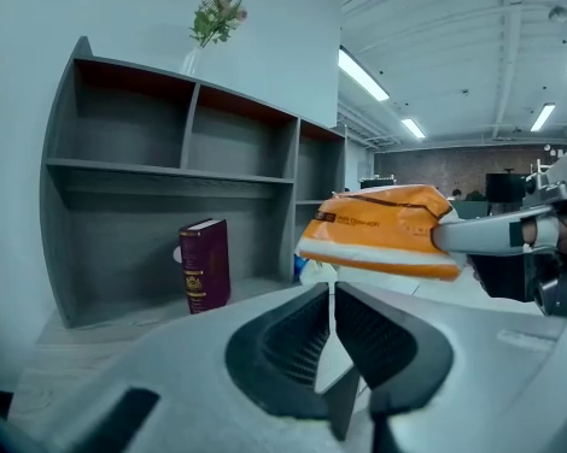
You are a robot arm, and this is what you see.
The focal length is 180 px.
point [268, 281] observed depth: 65 centimetres.
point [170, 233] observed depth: 51 centimetres.
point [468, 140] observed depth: 254 centimetres.
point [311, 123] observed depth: 56 centimetres.
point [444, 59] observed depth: 109 centimetres.
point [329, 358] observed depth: 32 centimetres.
